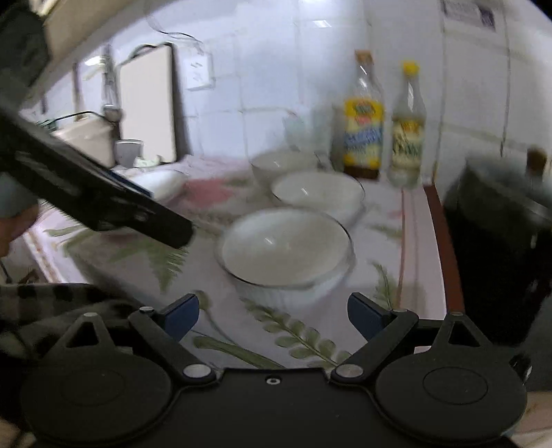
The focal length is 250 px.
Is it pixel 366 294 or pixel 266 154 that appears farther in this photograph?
pixel 266 154

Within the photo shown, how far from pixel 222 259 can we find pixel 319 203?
0.19 m

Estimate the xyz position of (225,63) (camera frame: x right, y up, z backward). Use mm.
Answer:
(-123, 400, -540)

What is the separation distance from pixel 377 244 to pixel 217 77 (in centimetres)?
54.9

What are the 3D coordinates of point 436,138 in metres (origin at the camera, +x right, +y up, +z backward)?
(0.333, 0.184, -0.440)

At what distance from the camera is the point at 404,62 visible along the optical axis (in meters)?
0.39

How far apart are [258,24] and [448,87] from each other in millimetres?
427

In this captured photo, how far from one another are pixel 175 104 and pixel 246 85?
8.73 inches

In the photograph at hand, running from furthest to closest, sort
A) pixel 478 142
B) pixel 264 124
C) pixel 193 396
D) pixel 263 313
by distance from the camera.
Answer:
pixel 264 124 > pixel 478 142 > pixel 263 313 > pixel 193 396

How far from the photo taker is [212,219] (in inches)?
15.77

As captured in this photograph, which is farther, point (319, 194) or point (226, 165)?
point (226, 165)

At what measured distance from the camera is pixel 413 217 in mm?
374

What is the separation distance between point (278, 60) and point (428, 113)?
338 mm

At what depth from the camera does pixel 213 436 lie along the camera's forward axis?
1.39 inches

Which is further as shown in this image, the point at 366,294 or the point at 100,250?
the point at 100,250

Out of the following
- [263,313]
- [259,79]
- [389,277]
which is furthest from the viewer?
[259,79]

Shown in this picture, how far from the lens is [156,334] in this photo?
0.07 m

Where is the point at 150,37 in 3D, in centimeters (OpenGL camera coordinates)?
(-37.0, 56.8, -55.6)

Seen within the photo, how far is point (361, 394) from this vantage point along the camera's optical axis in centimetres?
4.7

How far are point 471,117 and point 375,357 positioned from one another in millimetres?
554

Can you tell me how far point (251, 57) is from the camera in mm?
512

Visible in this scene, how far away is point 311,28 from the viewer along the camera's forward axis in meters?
0.42

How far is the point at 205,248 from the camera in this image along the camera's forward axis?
0.34 m
